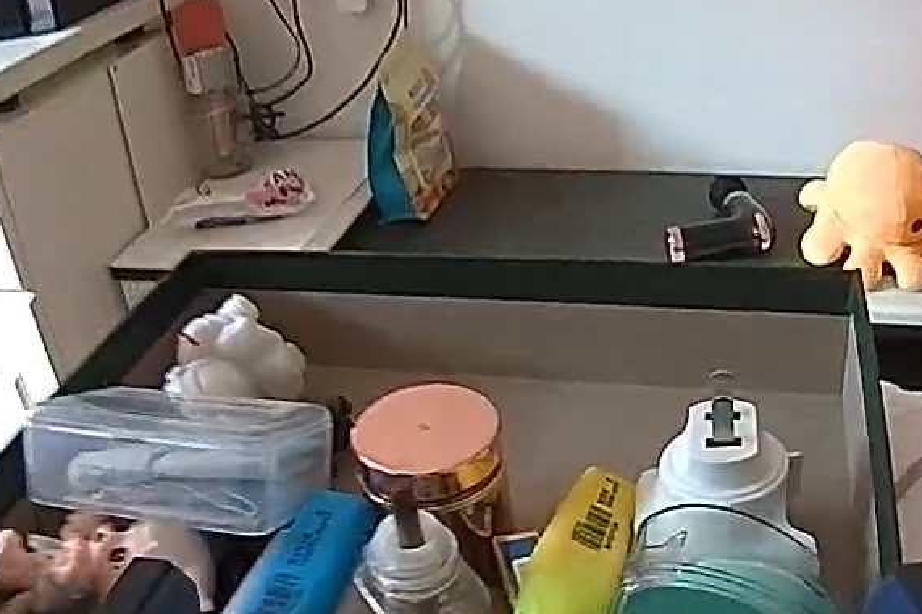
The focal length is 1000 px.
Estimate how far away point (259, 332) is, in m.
0.362
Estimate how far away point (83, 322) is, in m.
1.143
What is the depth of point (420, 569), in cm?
24.5
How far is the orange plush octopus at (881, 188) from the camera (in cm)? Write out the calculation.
Real size ≈ 14.3 cm
Edge pixels: (881, 142), (881, 272)
Size in pixels = 272 − 142 = 130 px
Depth = focal length × real size / size in pixels = 1000 × 14.3 / 130 = 110.0 cm
